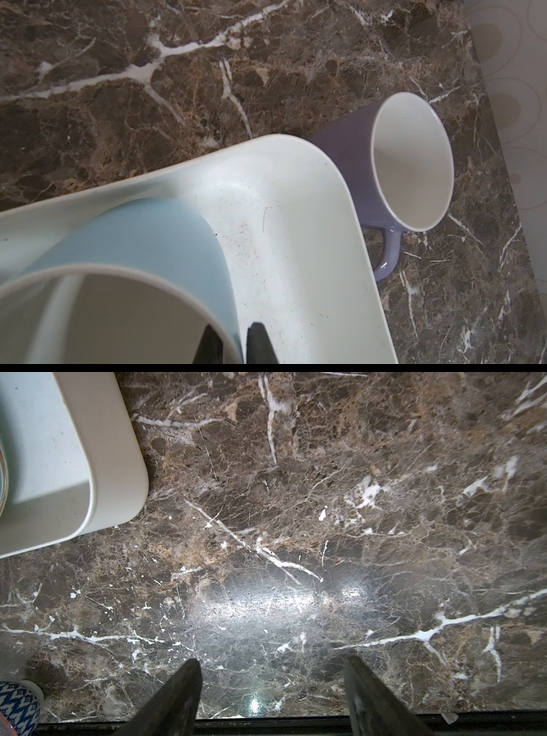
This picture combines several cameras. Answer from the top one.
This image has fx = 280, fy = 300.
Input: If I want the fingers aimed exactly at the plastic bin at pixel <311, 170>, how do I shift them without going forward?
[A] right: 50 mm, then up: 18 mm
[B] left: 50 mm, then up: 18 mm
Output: A
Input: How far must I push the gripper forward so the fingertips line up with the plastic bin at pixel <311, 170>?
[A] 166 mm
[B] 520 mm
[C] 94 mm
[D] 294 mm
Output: C
